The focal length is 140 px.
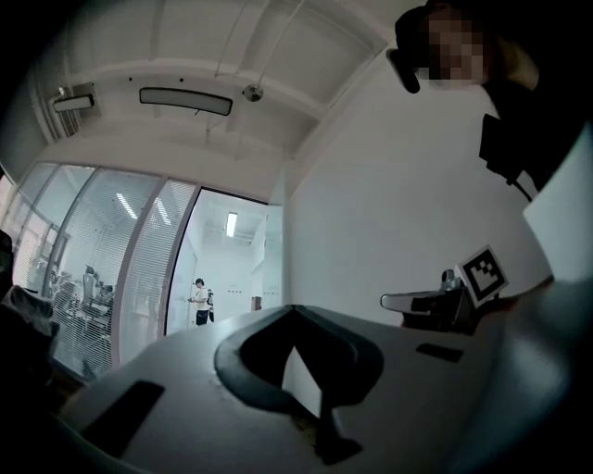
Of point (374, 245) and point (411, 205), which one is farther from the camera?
point (374, 245)

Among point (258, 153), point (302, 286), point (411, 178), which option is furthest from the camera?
point (258, 153)

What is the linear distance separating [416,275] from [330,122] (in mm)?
2241

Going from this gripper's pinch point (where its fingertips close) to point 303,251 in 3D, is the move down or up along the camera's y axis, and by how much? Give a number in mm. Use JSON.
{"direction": "down", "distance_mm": 87}

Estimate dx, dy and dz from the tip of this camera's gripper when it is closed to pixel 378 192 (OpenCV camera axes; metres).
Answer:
(0.446, -0.303, 0.579)

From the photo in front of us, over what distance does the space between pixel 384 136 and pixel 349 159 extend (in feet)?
1.012

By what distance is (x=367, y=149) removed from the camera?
791 mm

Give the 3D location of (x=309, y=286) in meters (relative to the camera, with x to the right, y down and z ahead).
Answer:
(0.113, 0.417, 1.132)

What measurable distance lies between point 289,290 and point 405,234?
118.2 cm

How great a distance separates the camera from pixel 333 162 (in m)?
1.140

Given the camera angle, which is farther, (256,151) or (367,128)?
(256,151)

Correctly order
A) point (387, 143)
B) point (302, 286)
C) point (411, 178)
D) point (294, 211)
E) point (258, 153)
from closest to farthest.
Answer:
point (411, 178), point (387, 143), point (302, 286), point (294, 211), point (258, 153)

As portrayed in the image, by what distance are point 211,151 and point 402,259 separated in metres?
2.436

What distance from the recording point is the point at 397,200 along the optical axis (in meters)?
0.577

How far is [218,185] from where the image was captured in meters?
1.506

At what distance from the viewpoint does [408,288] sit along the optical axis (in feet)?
1.532

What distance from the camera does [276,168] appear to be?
215.2 cm

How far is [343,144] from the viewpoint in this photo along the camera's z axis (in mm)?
1038

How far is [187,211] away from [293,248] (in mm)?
1212

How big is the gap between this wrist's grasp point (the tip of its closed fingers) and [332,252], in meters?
0.894

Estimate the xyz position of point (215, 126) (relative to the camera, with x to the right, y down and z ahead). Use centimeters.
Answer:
(-140.3, -192.5, 184.4)

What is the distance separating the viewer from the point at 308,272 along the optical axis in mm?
1203

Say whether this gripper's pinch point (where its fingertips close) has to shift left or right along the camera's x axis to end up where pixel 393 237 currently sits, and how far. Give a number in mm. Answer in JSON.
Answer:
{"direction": "right", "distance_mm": 444}

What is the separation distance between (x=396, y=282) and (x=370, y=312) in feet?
0.670

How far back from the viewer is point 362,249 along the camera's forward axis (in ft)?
2.401

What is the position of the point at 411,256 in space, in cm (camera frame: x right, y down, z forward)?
(48.0, 8.3, 48.2)

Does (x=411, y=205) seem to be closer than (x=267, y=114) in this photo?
Yes
